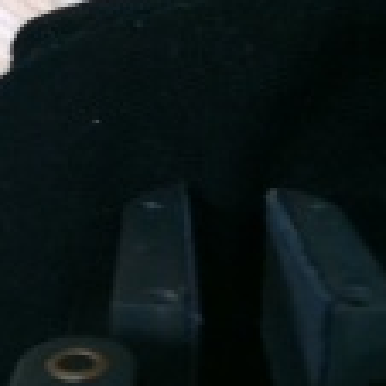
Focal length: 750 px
**Question:** does the camera sit more than 0.065m from point x=363, y=117
**Answer:** yes

**Question:** does point x=217, y=233 exceed 0.17m in distance from the camera
**Answer:** no

**Question:** Depth to point x=281, y=322, please. In meters, please. Roughly is fine. Leave out the unit.
**Answer:** 0.09

